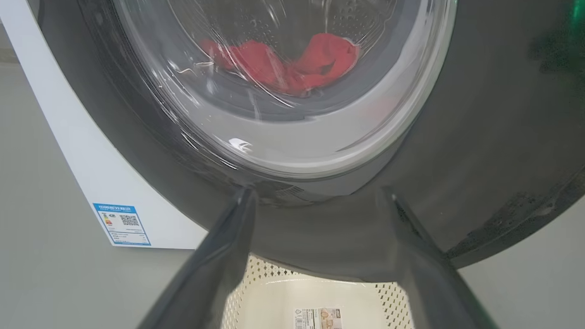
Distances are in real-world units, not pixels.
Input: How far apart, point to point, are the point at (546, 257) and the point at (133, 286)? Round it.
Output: 90 centimeters
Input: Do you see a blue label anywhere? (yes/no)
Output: Yes
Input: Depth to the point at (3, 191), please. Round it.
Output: 66 centimeters
